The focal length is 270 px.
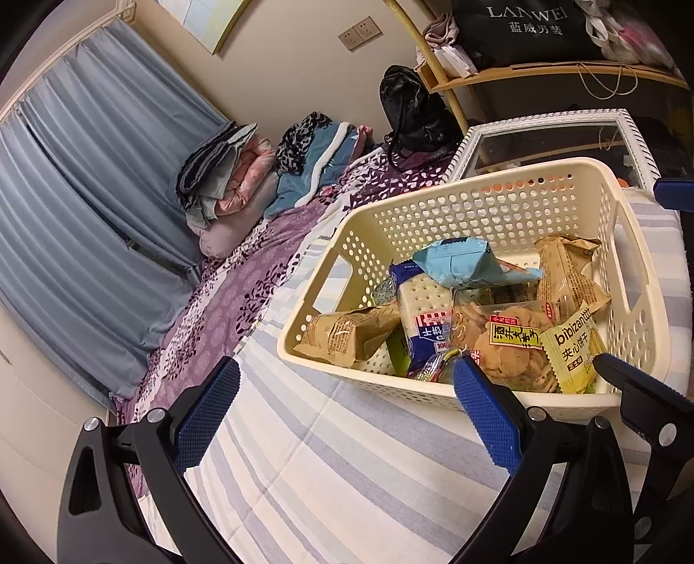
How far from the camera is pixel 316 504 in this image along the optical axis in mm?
207

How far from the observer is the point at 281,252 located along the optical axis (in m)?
0.918

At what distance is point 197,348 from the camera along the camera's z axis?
87.3 centimetres

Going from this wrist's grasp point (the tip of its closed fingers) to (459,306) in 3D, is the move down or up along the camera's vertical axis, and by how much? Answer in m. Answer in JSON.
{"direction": "up", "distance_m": 0.020}

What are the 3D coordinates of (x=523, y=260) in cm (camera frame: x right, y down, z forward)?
(19.3, -2.6, 24.0)

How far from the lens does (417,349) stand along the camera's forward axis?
0.586ft

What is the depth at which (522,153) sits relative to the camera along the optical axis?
0.364m

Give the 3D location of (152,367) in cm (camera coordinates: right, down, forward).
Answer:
(-101.7, 43.8, 110.6)

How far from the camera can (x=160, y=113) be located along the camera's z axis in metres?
1.142

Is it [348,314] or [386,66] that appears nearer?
[348,314]

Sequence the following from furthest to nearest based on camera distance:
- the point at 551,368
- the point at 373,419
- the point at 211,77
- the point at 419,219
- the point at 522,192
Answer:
the point at 211,77 > the point at 419,219 > the point at 373,419 > the point at 522,192 > the point at 551,368

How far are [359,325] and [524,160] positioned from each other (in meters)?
0.422

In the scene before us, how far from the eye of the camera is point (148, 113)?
1.069 m

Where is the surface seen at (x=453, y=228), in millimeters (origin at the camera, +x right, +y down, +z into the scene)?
(116, -60, 262)

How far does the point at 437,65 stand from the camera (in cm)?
45.4

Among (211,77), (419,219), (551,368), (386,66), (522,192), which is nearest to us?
(551,368)

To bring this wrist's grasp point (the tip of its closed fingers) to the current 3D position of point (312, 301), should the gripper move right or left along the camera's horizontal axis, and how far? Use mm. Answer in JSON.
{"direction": "left", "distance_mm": 32}

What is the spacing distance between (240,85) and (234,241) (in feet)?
3.087

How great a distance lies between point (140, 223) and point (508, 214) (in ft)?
5.142

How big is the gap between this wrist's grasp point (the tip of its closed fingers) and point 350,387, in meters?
0.177

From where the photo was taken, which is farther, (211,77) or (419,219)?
(211,77)

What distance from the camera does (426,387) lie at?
130 millimetres

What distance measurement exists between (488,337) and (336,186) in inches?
37.85

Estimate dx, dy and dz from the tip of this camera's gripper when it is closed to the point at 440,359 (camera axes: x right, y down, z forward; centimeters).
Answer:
(6.1, 1.2, 2.7)

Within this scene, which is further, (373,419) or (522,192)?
(373,419)

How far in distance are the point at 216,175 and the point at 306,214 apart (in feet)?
1.765

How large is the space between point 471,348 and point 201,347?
95.0 cm
